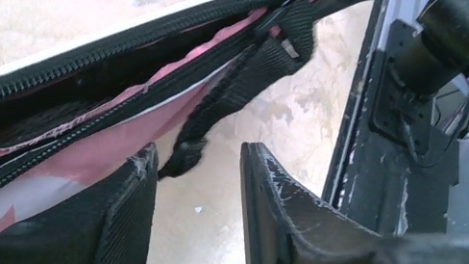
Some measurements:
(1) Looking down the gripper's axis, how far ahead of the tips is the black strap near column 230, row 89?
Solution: 1.7 centimeters
